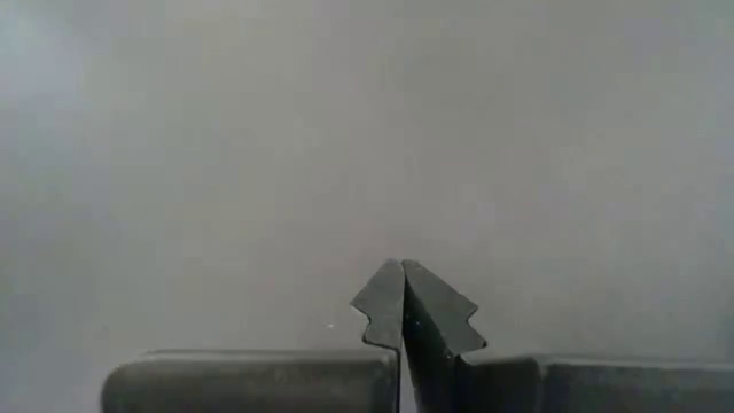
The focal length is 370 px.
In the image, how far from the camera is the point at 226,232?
161mm

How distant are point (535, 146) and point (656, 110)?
0.152ft

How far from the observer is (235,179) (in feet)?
0.546

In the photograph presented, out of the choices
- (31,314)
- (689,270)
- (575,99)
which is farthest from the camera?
(31,314)

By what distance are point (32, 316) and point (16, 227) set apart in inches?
1.85

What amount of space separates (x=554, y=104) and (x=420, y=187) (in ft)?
0.206

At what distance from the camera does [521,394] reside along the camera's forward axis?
4.0 cm

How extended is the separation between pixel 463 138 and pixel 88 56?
206mm

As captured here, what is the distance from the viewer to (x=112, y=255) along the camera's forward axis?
0.557 ft

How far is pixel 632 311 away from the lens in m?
0.125

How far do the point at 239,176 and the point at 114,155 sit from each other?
0.071 metres

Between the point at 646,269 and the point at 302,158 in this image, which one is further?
the point at 302,158

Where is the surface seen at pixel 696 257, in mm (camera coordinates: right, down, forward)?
(112, 17, 125)

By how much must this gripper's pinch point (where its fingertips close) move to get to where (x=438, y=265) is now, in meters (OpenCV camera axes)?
(0.016, 0.003, 0.032)

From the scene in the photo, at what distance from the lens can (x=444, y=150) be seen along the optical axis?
0.496 feet

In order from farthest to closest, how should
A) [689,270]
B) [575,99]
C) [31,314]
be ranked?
[31,314] > [575,99] > [689,270]

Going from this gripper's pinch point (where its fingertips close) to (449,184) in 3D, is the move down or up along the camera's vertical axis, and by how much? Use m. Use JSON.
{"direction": "up", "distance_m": 0.028}

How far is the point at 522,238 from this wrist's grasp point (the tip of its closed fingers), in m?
0.055

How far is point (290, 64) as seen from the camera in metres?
0.175

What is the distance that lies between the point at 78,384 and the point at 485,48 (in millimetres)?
227

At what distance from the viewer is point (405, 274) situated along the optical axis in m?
0.091

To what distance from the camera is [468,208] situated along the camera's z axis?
0.144m

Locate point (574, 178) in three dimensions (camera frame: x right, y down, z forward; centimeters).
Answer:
(7.7, -1.2, 13.9)

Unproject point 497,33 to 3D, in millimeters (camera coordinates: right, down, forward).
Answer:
(55, -75, 159)

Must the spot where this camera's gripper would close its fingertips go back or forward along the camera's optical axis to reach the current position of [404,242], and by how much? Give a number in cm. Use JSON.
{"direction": "forward", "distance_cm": 3.7}

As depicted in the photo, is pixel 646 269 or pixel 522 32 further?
pixel 522 32
